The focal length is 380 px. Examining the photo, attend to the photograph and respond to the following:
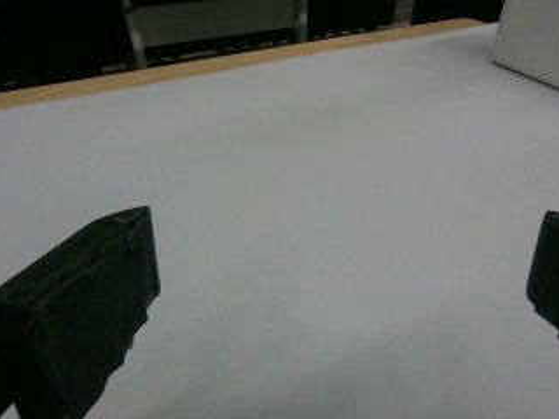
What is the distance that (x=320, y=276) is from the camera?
19.9cm

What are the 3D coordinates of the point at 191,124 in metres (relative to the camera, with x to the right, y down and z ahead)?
(-0.073, -0.071, 0.322)

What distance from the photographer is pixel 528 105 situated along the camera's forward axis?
0.354 meters

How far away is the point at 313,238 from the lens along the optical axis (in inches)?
8.68

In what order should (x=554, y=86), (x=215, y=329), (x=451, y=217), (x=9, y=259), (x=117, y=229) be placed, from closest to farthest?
(x=117, y=229) < (x=215, y=329) < (x=9, y=259) < (x=451, y=217) < (x=554, y=86)

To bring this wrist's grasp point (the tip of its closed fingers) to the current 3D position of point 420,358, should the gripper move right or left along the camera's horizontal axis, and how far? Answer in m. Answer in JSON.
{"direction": "right", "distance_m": 0.044}

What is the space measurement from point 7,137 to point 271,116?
0.207 metres

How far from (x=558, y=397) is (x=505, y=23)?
40.7 centimetres

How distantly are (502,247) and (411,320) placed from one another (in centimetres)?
8.2

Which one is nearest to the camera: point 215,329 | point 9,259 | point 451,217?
point 215,329

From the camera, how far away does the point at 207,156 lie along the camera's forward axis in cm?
28.5

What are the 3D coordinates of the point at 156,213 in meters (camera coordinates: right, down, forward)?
(-0.075, 0.003, 0.237)

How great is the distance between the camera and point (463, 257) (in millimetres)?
207

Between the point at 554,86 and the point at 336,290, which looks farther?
the point at 554,86

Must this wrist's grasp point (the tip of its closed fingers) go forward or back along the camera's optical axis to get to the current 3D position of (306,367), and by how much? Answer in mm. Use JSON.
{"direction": "forward", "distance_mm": 51}

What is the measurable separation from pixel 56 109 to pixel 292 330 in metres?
0.298

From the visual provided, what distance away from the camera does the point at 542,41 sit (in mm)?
375

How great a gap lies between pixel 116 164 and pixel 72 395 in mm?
237

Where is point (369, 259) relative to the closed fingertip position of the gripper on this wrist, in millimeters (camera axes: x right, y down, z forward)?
(32, 21, 96)

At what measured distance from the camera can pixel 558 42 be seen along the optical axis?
36.2 cm

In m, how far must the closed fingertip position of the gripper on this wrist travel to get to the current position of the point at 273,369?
0.082

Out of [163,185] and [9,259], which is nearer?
[9,259]

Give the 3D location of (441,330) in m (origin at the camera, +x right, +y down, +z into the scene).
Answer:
(0.076, 0.057, 0.173)

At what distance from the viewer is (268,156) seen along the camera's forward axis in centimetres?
28.5

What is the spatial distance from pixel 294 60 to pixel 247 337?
35.0 centimetres

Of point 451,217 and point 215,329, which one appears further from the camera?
point 451,217

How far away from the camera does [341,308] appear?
7.24 inches
